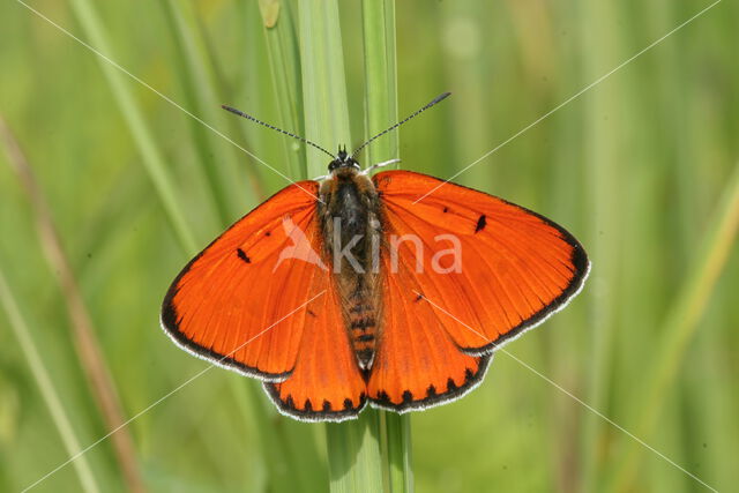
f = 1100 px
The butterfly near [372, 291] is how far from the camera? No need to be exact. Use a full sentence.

Along the camera's viewing axis, the butterfly near [372, 291] is 4 inches out.

